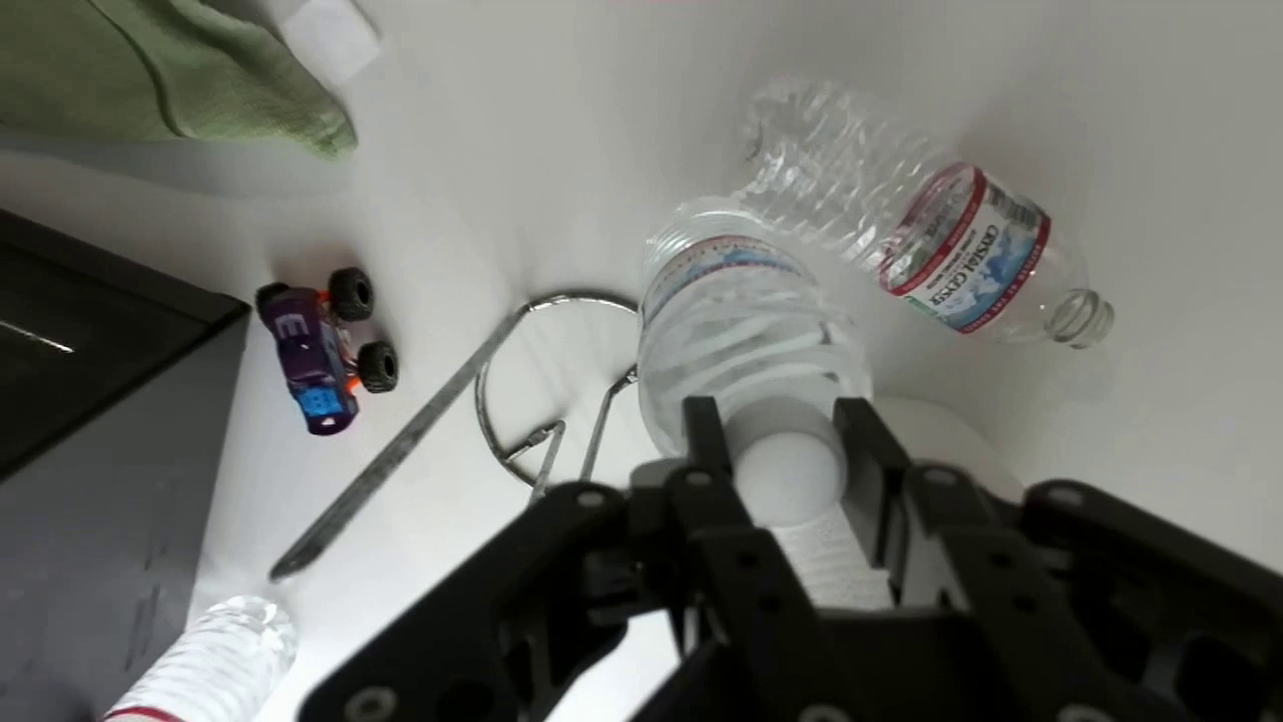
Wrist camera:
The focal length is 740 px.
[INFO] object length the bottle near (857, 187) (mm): 199
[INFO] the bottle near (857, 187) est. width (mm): 68
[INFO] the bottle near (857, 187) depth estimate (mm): 339
